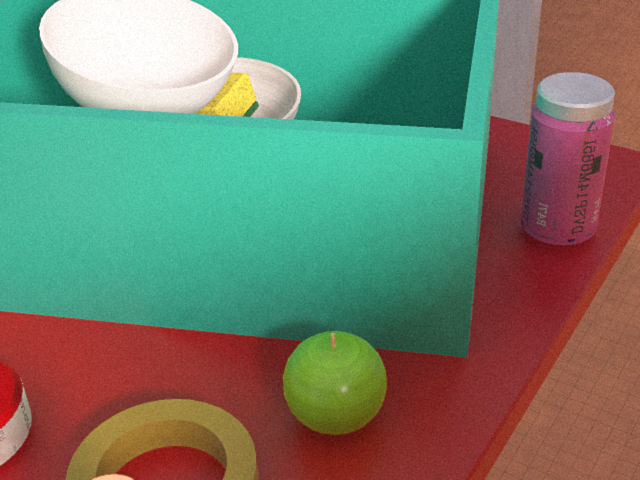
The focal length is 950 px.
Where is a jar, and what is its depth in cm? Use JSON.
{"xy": [567, 158], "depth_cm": 69.7}
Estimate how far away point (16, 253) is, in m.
0.674
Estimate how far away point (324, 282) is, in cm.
63.6
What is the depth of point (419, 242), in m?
0.602
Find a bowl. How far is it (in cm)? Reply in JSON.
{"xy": [138, 53], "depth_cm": 76.7}
